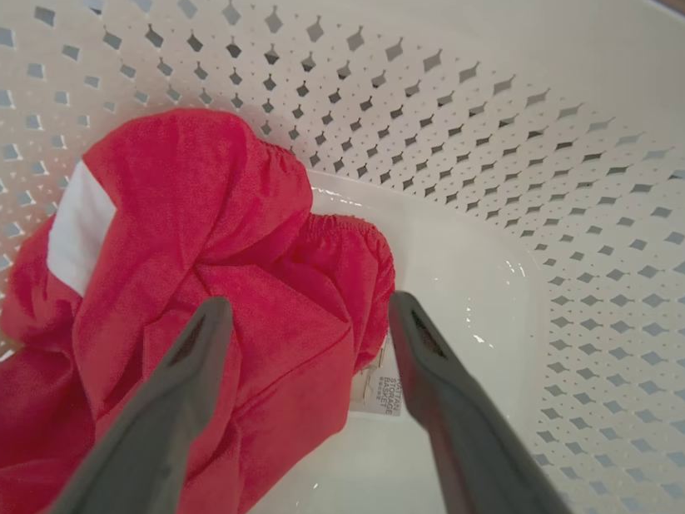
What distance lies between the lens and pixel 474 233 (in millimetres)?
210

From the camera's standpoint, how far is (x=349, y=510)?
0.694ft

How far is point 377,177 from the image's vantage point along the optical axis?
0.638 ft

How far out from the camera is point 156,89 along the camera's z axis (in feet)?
0.47

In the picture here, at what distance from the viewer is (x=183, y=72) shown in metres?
0.14
